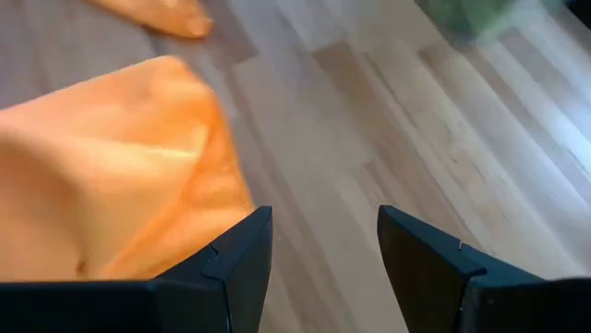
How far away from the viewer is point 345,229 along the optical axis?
0.23 meters

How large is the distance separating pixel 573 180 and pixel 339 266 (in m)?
0.22

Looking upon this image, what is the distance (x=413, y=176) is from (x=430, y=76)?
0.10m

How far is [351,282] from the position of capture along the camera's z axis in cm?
22.0

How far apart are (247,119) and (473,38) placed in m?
0.23

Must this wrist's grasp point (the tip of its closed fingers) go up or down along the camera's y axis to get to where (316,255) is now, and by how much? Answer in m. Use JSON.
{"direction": "down", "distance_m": 0.047}

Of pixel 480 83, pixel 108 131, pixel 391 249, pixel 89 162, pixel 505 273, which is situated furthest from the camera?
pixel 480 83

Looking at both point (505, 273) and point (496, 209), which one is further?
point (496, 209)

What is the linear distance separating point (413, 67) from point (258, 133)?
0.16 metres

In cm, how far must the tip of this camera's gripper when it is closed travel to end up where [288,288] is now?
12.9

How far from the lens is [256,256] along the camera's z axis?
0.08m

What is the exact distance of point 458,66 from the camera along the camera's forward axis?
0.947 ft

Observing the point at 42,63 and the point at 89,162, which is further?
the point at 42,63

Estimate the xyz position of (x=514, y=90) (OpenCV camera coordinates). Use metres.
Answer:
(0.202, -0.074, 0.283)

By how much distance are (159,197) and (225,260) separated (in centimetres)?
14.8

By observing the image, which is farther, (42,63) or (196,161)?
(42,63)

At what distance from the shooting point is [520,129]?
0.27m

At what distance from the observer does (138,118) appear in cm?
21.3

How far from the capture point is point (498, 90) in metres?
0.28

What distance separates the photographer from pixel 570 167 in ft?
0.85

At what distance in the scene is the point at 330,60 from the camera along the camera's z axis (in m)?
0.28

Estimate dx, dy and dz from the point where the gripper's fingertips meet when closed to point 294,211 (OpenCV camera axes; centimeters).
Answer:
(-1.7, 1.5, 12.6)

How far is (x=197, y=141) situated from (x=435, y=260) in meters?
0.20

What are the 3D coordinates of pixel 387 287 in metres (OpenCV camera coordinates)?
(0.063, 0.087, 0.220)

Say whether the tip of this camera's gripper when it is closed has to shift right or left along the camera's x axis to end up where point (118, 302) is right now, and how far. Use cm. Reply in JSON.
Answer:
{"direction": "left", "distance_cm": 3.2}

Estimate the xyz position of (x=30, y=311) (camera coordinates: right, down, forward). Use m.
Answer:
(-0.032, 0.017, 0.035)

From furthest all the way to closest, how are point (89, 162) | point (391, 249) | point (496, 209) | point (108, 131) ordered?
point (496, 209) > point (108, 131) > point (89, 162) > point (391, 249)
